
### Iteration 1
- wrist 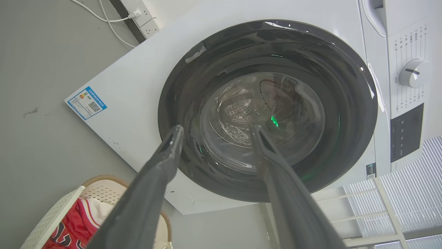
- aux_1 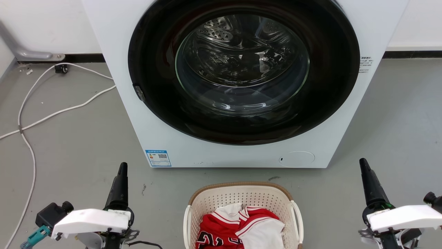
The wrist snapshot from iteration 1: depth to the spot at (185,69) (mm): 348

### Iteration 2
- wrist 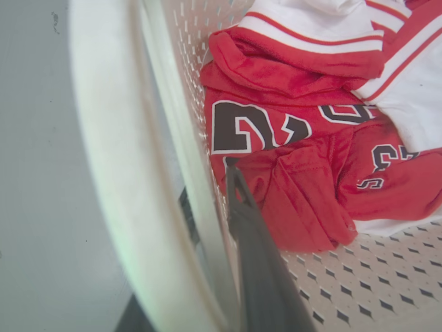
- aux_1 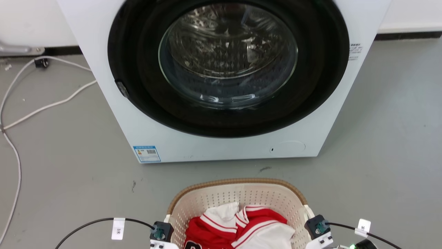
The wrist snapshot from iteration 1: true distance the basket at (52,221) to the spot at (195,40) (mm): 426
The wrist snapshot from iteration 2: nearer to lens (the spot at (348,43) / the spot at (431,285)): spot at (431,285)
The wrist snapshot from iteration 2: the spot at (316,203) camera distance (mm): 168
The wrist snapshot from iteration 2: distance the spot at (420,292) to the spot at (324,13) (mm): 189
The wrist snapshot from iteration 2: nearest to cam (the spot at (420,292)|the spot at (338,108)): spot at (420,292)
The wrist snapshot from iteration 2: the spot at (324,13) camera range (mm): 155
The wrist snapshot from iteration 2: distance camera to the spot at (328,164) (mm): 179
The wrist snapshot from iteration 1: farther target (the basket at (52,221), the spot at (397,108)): spot at (397,108)
